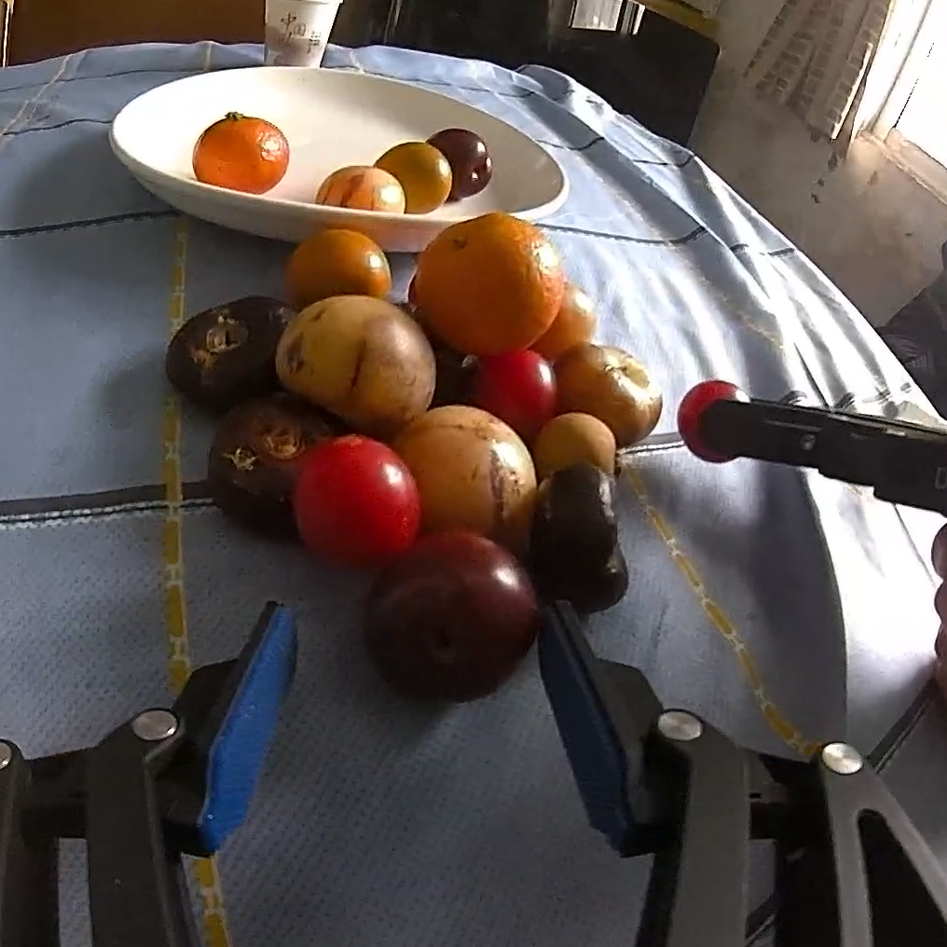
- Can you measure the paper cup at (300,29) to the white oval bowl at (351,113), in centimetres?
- roughly 15.8 cm
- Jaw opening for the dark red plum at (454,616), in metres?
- roughly 0.039 m
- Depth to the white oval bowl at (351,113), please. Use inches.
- roughly 13.9 in
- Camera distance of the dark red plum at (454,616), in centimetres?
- roughly 11.5 cm
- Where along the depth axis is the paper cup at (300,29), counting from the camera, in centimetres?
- roughly 39.5 cm
